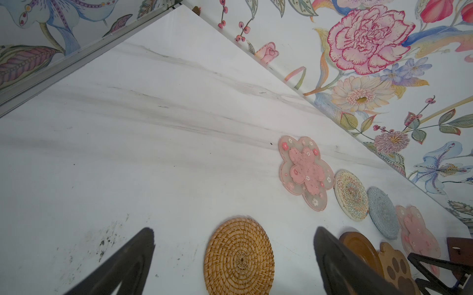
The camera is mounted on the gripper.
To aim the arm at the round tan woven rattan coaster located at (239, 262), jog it 8 millimetres to the right and 153 millimetres down.
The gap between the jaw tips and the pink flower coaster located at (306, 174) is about 295 millimetres.
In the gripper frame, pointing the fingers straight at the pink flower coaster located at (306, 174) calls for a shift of 154 millimetres to the right and 122 millimetres down.
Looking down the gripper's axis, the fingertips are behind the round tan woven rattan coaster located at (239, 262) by 74 millimetres.
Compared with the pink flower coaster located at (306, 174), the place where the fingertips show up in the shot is lower.
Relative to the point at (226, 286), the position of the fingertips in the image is higher.
